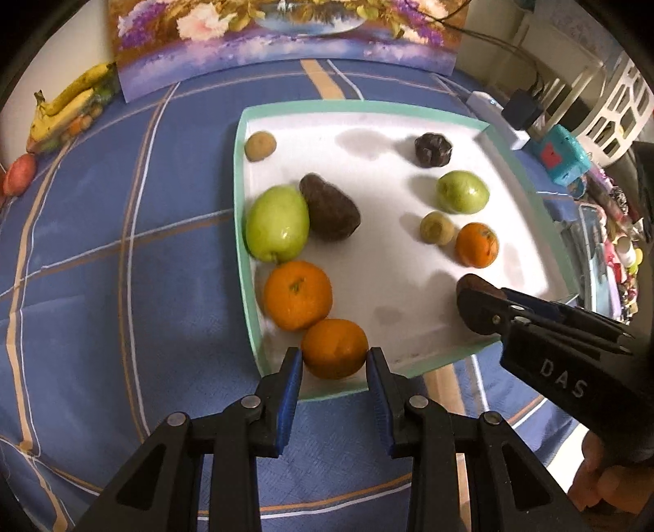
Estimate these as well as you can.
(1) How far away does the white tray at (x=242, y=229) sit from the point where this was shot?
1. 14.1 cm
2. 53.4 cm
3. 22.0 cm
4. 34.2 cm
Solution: 1
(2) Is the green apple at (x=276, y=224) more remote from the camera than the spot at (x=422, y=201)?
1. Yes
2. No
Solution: 2
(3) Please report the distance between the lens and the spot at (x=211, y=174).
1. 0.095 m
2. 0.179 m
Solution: 2
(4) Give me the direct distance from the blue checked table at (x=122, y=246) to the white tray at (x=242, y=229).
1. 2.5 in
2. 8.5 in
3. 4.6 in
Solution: 3
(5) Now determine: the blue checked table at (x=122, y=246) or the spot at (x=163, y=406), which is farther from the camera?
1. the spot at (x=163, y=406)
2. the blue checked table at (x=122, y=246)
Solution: 2
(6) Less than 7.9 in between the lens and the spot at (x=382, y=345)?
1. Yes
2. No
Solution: 1
